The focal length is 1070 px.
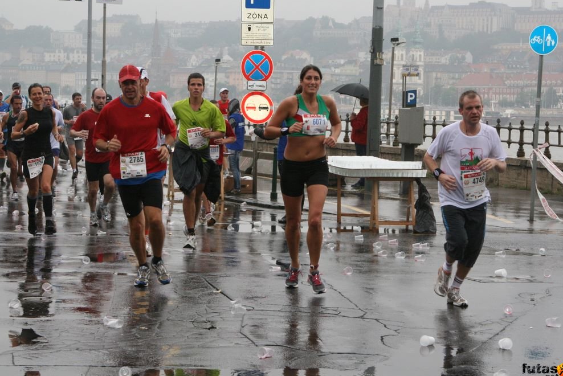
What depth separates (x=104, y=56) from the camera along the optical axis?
135 ft

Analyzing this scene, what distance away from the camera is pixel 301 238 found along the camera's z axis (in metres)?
12.5

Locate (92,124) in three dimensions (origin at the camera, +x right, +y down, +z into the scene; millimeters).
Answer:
(-2467, -830, 13979)

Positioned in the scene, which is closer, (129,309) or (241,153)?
(129,309)

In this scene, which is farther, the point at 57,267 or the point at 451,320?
the point at 57,267

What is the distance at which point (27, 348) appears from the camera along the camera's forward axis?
20.7 feet

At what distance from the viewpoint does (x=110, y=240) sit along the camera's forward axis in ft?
38.5

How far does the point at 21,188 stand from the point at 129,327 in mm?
12896

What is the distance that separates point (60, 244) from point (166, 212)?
4.26m

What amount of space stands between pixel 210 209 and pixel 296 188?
509 centimetres

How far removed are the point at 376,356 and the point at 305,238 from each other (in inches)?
244

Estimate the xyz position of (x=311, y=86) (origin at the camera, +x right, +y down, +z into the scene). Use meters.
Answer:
(0.25, -0.84, 8.85)

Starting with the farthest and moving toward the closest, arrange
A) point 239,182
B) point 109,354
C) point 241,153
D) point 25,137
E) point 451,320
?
1. point 241,153
2. point 239,182
3. point 25,137
4. point 451,320
5. point 109,354

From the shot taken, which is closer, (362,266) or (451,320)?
(451,320)

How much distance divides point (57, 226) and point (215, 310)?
234 inches

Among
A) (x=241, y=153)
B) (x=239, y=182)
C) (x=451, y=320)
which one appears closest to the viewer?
(x=451, y=320)

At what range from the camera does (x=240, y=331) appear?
6997 millimetres

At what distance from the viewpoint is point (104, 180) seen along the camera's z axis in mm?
13151

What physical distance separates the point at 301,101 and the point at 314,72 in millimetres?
268

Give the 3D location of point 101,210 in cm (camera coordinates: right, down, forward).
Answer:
(-231, 29, 1376)

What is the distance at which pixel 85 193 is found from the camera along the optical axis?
61.9 ft

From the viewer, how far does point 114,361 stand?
6084 millimetres

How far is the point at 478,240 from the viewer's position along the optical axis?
8124 millimetres
